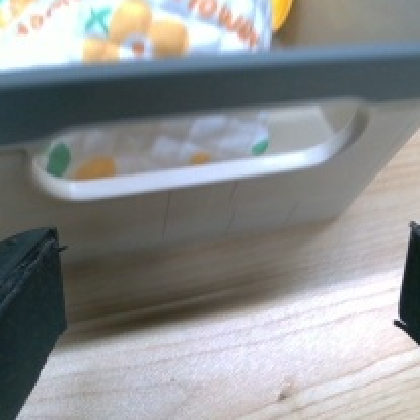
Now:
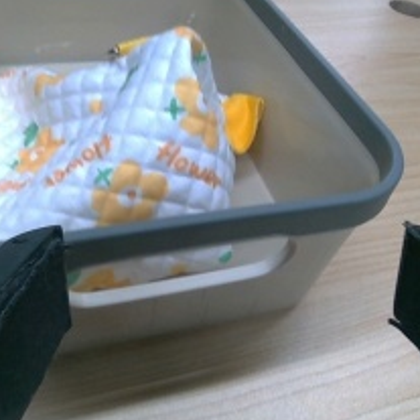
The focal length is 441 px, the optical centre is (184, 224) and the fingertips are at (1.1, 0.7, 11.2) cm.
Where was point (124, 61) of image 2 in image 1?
out of view
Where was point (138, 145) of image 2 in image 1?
out of view
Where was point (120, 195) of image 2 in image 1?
[123, 48]
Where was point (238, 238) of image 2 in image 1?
[290, 100]
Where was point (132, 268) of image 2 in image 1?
[139, 157]
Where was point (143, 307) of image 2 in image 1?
[154, 205]
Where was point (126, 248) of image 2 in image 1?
[133, 105]
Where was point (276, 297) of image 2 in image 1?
[322, 201]
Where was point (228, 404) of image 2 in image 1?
[257, 332]
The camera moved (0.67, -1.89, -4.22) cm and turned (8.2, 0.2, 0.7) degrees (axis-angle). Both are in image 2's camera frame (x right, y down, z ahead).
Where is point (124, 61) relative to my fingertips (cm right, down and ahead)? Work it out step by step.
In image 1: out of view, so can't triangulate
Depth ~ 19.9 cm
Right of the camera = (x - centre x) * depth / focal length = (124 - 184) * 19.9 / 441 = -2.7 cm
Down from the camera = (y - centre y) * depth / focal length = (61 - 224) * 19.9 / 441 = -7.4 cm
Offset = (right, down, depth) - fingertips = (-2.7, -7.4, 19.9) - (1.1, 0.7, 11.2) = (-3.8, -8.1, 8.7) cm
Between the fingers? no
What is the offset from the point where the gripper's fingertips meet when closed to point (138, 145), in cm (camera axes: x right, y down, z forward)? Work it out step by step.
In image 1: out of view, so can't triangulate
Depth ~ 16.6 cm
Right of the camera = (x - centre x) * depth / focal length = (138 - 184) * 16.6 / 441 = -1.7 cm
Down from the camera = (y - centre y) * depth / focal length = (145 - 224) * 16.6 / 441 = -3.0 cm
Offset = (right, down, depth) - fingertips = (-1.7, -3.0, 16.6) - (1.1, 0.7, 11.2) = (-2.8, -3.7, 5.4) cm
Between the fingers? no
